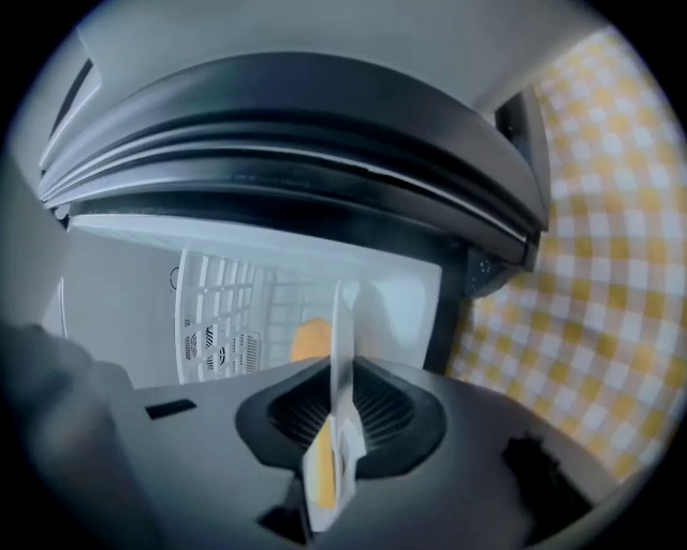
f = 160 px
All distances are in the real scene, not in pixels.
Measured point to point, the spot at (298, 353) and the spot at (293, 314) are 139 millimetres apart.
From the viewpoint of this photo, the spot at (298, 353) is 143 millimetres away.
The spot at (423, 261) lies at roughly 87 millimetres from the camera.
